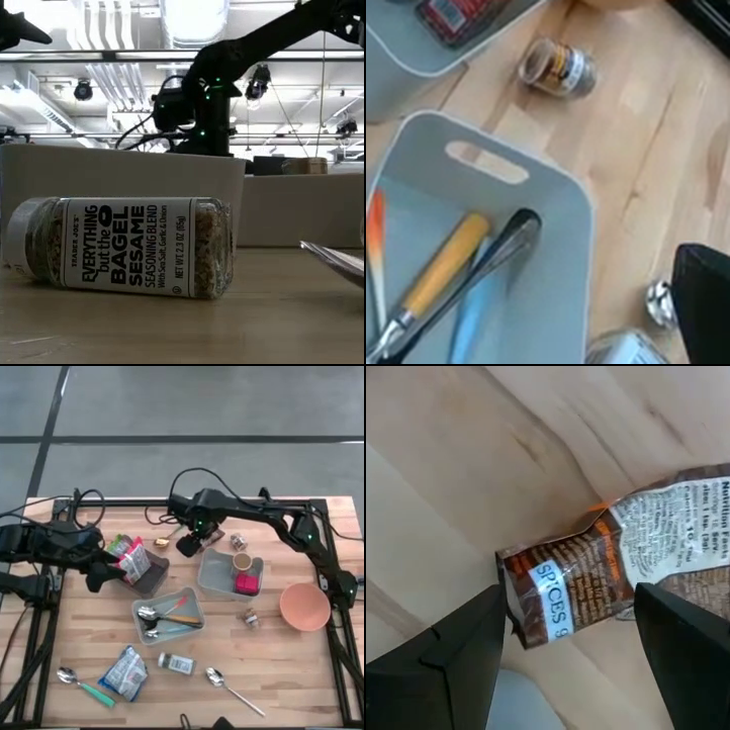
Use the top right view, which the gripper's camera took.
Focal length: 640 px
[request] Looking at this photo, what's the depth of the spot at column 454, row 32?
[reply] 477 mm
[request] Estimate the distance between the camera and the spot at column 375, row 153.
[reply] 417 mm
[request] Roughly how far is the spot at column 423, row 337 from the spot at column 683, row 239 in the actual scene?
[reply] 283 mm
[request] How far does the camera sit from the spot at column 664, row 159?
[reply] 608 mm
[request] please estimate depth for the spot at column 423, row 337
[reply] 377 mm
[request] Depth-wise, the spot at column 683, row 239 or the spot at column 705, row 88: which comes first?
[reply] The spot at column 683, row 239
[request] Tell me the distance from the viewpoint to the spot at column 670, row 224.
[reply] 577 mm
